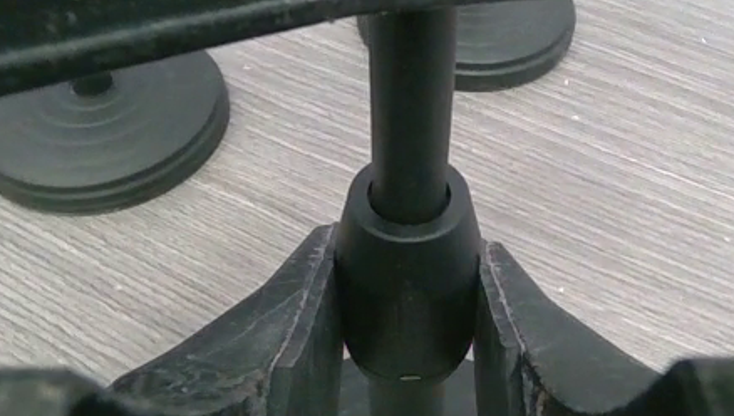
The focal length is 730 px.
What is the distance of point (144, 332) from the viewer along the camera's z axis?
269 mm

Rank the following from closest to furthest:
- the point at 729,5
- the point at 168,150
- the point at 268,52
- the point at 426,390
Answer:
the point at 426,390
the point at 168,150
the point at 268,52
the point at 729,5

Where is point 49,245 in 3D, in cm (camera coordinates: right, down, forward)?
(-12.3, 1.4, 29.2)

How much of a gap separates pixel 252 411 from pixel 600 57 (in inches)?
13.32

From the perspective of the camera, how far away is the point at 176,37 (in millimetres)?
58

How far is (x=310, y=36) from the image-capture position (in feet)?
1.214

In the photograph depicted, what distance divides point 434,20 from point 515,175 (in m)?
0.233

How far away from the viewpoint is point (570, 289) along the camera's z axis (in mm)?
278

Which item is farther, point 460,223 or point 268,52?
point 268,52

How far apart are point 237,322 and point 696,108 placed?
0.305 meters

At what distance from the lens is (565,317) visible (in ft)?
0.326

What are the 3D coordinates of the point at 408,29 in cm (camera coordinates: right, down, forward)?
(0.5, -2.2, 8.8)

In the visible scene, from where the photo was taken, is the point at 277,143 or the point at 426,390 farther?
the point at 277,143

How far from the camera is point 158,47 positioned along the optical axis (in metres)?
0.057

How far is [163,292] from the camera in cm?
27.8

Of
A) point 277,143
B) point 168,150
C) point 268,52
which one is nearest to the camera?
point 168,150

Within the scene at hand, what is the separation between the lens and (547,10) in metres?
0.358

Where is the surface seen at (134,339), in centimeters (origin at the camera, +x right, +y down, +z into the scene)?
(-8.2, 4.6, 26.7)

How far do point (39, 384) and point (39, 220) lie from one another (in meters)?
0.287

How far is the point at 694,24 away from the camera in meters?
0.379

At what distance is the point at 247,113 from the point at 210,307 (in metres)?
0.101

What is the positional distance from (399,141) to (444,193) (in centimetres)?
1.5

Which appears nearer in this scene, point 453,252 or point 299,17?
point 299,17
